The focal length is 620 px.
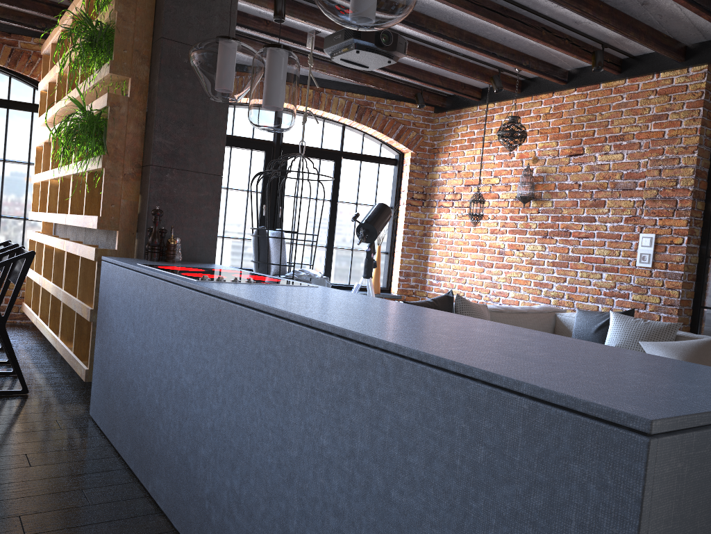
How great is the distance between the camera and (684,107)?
4.59m

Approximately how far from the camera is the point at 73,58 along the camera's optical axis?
4.31 meters

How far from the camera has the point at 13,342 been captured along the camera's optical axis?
4879 mm

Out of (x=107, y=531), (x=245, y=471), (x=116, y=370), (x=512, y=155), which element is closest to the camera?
(x=245, y=471)

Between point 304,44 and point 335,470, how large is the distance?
4.41m

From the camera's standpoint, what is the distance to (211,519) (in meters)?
1.83

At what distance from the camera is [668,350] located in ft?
12.9

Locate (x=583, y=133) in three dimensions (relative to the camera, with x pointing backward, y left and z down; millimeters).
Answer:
(-5282, -1957, -1175)

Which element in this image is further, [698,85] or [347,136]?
[347,136]

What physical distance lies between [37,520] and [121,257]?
1.47m

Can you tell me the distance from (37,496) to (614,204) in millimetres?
4488

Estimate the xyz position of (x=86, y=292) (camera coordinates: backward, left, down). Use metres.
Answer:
(-3.71, 1.62, 0.13)

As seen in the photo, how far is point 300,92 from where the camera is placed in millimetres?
6401

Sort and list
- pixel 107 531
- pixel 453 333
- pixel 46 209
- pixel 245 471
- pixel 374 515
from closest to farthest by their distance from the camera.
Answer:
pixel 374 515 < pixel 453 333 < pixel 245 471 < pixel 107 531 < pixel 46 209

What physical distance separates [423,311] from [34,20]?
5.07 metres

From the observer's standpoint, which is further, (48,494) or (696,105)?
(696,105)

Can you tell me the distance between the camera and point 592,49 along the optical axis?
474 centimetres

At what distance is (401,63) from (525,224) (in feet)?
6.13

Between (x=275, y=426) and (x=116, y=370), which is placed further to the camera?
(x=116, y=370)

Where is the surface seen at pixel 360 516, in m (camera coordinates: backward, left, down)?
(-1.23, -0.01, 0.49)

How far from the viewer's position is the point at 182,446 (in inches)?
81.3

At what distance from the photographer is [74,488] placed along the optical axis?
7.68 ft

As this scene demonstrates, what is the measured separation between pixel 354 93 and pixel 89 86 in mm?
3539
